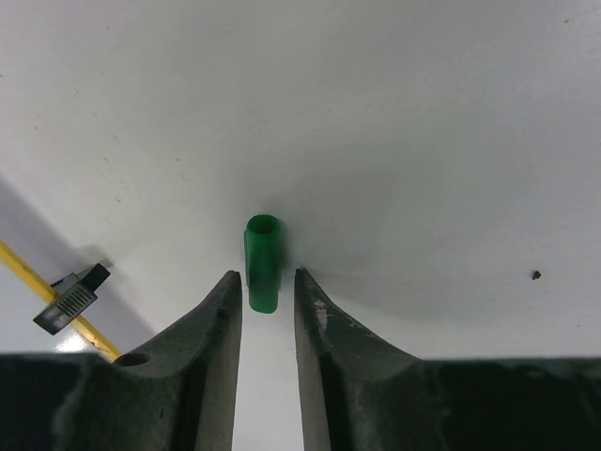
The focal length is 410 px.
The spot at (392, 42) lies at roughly 8.7 cm from the camera.
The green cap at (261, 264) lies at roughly 14.0 cm from the camera.
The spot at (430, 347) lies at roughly 14.5 cm from the camera.
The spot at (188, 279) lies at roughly 18.6 cm from the camera.
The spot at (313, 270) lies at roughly 14.4 cm from the camera.
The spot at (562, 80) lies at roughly 8.0 cm from the camera.
